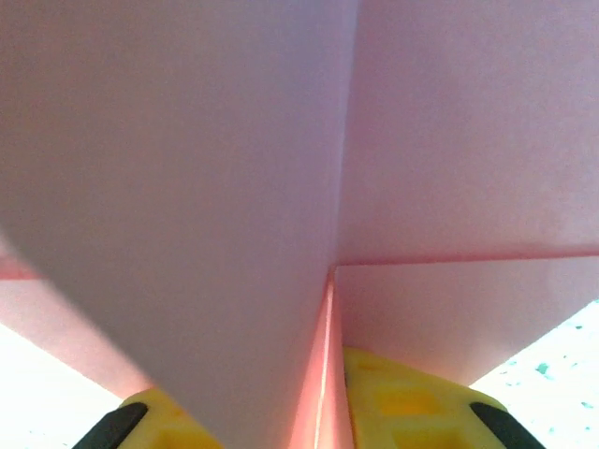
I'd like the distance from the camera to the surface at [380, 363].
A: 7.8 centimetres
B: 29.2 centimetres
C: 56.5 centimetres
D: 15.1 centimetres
A

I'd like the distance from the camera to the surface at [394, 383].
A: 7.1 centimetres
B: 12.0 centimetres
A

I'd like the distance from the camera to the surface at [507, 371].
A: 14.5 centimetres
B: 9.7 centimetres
B

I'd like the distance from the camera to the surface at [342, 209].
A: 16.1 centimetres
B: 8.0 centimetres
B

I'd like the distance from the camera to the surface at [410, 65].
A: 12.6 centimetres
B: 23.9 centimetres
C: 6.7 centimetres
C

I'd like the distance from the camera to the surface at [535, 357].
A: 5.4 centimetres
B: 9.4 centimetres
B

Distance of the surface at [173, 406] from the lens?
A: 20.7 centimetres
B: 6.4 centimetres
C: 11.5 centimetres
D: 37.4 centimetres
B

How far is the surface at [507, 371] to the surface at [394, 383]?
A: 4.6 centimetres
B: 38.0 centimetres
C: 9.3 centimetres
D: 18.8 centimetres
A

